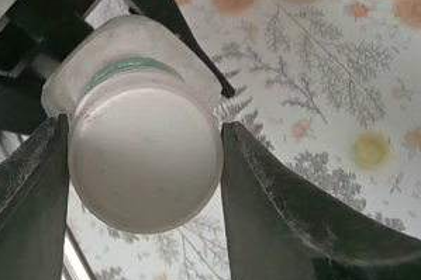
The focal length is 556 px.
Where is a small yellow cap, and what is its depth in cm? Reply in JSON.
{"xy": [370, 148], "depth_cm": 47.1}
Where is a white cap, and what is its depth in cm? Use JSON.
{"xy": [141, 153], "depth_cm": 13.7}
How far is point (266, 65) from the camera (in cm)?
52.3
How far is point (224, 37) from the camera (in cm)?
54.5
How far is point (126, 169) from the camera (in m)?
0.14
